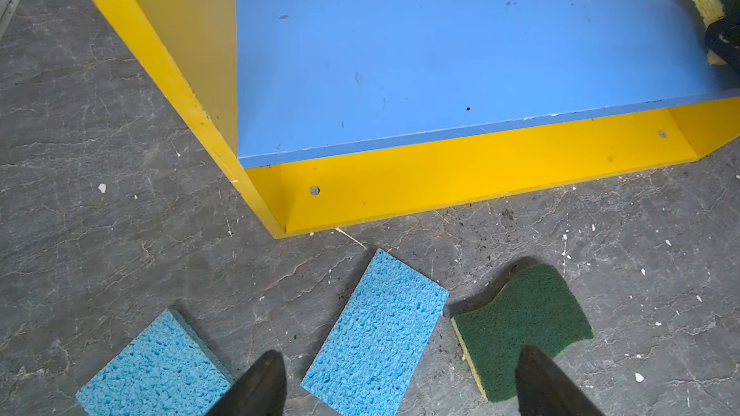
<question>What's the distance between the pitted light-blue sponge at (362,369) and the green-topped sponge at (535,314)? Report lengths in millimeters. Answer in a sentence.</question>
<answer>Measured in 3D, the distance from the pitted light-blue sponge at (362,369) to the green-topped sponge at (535,314) is 155 millimeters.</answer>
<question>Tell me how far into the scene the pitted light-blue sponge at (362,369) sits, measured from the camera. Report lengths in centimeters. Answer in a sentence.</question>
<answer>The pitted light-blue sponge at (362,369) has a depth from the camera of 26.7 centimeters.</answer>
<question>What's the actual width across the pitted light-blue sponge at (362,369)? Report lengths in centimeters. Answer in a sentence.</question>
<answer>To grasp the pitted light-blue sponge at (362,369), the gripper must open about 7.4 centimeters.</answer>
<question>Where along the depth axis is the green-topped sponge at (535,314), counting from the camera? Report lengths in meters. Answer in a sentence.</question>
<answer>The z-distance from the camera to the green-topped sponge at (535,314) is 0.289 meters.</answer>
